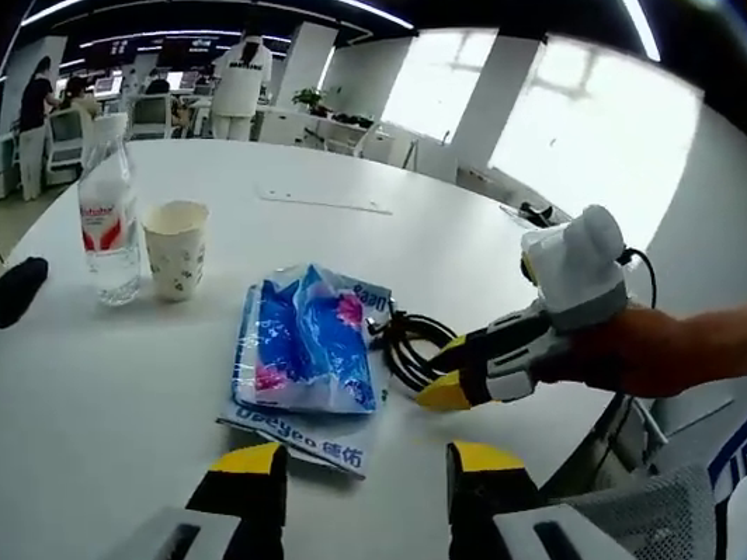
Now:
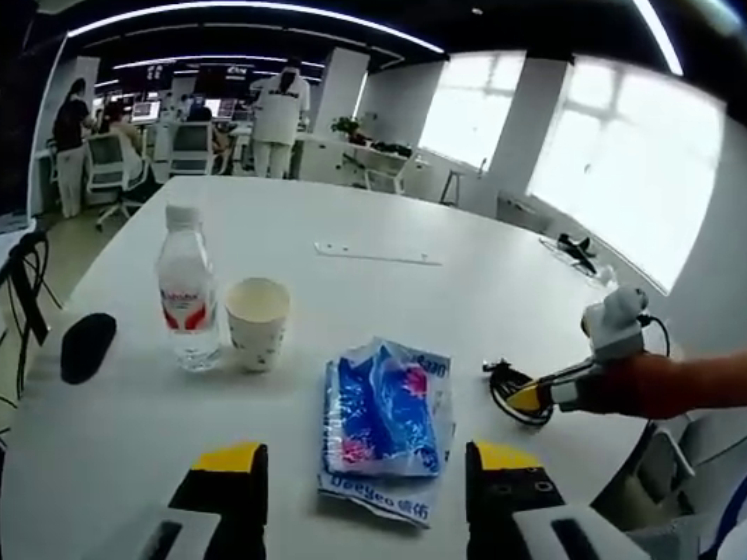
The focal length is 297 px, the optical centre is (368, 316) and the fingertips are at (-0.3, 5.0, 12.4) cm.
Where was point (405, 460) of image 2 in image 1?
[325, 387]
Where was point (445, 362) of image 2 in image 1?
[386, 295]
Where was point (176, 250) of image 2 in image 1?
[99, 176]
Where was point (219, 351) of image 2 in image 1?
[139, 282]
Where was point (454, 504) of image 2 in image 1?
[396, 453]
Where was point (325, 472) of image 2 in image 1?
[231, 402]
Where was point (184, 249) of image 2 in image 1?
[107, 173]
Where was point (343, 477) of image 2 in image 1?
[253, 409]
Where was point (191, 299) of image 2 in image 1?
[106, 213]
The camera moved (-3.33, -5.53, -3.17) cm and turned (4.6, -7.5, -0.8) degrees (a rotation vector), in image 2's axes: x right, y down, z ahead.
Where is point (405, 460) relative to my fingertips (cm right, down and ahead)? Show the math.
Match in image 1: (325, 387)
Lens distortion: too large to triangulate
Depth by eye ≈ 21.8 cm
Right of the camera ≈ 3.0 cm
Down from the camera ≈ 11.6 cm
Offset = (right, down, depth) - fingertips = (3.0, 11.6, 21.8) - (-0.3, 5.0, 12.4) = (3.3, 6.6, 9.4) cm
If I closed now, would that point be between the fingertips? no
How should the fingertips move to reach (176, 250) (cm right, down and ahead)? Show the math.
Match in image 1: (99, 176)
Lens distortion: too large to triangulate
Depth by eye ≈ 19.9 cm
Right of the camera ≈ -15.5 cm
Down from the camera ≈ -5.3 cm
Offset = (right, down, depth) - fingertips = (-15.5, -5.3, 19.9) - (-0.3, 5.0, 12.4) = (-15.2, -10.3, 7.5) cm
If I closed now, would that point be between the fingertips? no
